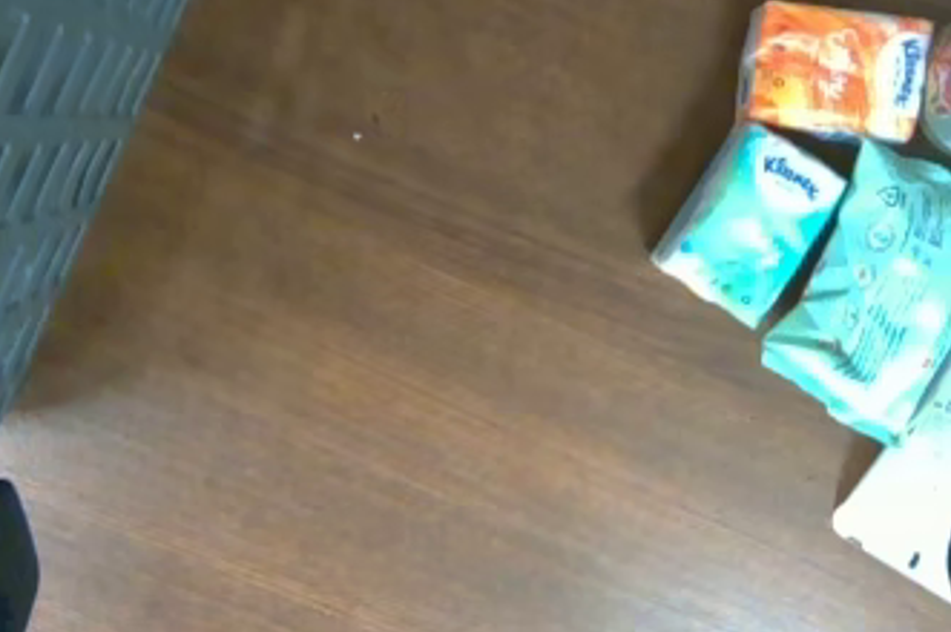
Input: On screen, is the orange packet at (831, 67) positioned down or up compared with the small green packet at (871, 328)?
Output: Up
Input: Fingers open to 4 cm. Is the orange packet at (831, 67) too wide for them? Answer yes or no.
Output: Yes
